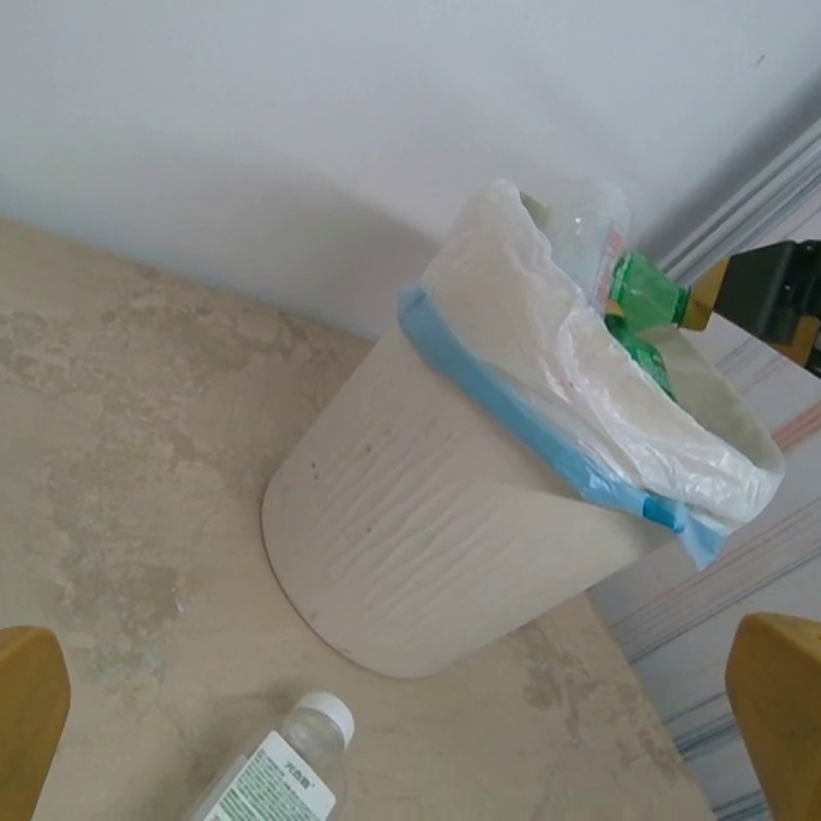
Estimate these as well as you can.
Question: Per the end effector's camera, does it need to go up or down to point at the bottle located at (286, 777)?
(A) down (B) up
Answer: (A)

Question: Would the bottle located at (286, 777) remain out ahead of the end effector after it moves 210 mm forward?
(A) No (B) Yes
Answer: (A)

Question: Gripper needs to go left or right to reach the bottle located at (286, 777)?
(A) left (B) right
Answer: (A)

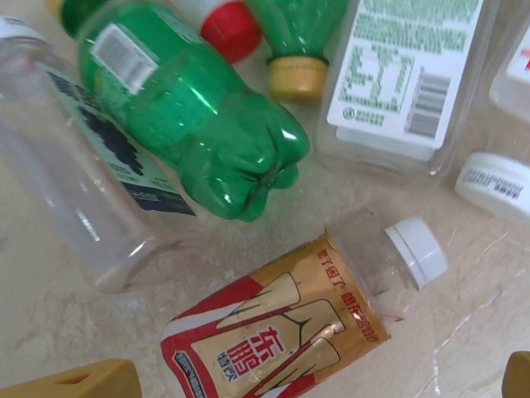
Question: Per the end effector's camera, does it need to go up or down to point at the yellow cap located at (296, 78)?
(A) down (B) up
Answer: (B)

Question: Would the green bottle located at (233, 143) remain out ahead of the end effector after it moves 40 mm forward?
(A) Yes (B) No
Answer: (A)

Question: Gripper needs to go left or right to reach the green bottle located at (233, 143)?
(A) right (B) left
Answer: (B)

